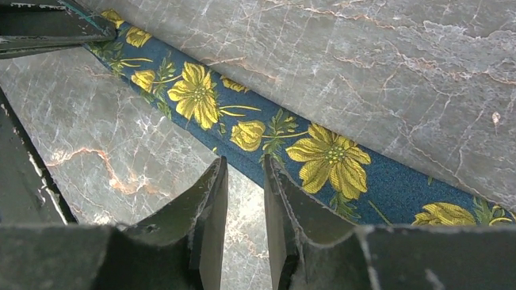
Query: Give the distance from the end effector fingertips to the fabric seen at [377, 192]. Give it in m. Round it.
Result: I estimate 0.07 m.
